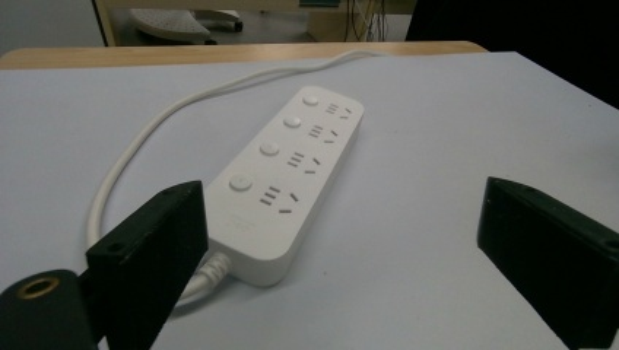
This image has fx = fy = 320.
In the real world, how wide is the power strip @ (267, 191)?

approx. 0.068m

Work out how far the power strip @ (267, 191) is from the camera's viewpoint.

approx. 0.212m

